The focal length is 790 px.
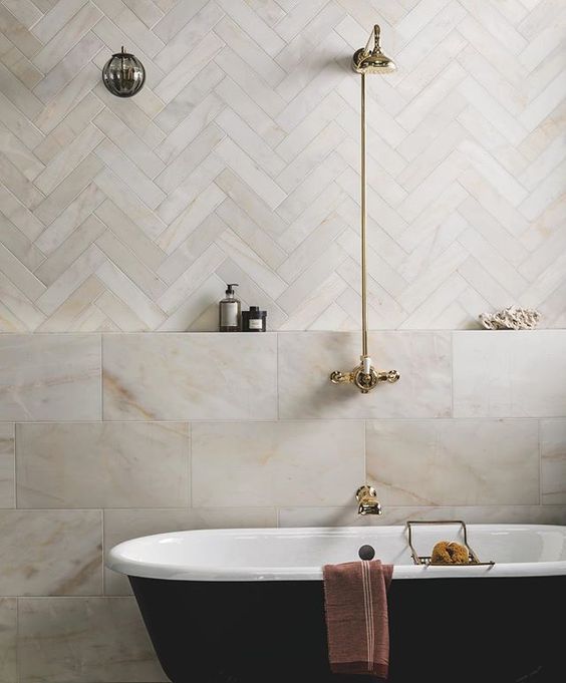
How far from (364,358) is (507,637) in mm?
1022

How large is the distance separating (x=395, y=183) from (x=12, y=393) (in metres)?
1.62

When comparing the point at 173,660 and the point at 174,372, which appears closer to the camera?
the point at 173,660

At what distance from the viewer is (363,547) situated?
2752 mm

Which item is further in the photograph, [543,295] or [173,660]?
[543,295]

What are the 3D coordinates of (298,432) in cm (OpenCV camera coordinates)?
(6, 34, 290)

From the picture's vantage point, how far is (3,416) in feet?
9.46

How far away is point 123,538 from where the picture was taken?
2.88 meters

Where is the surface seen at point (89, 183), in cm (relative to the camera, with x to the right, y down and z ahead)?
(-72, -59, 294)

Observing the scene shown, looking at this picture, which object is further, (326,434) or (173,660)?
(326,434)

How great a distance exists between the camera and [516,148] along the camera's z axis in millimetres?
2992

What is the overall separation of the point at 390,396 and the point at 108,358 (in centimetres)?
105

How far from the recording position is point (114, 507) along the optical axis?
2879mm

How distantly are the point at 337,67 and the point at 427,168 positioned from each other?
51 centimetres

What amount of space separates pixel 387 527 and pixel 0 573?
142 centimetres

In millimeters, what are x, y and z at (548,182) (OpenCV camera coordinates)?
(1011, -608, 3000)

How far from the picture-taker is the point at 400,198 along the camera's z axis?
117 inches

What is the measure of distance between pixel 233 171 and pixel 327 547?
1.42 metres

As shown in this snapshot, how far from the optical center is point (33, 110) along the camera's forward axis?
9.63ft

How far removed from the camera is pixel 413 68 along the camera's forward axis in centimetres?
297

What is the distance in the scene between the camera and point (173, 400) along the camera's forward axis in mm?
2883
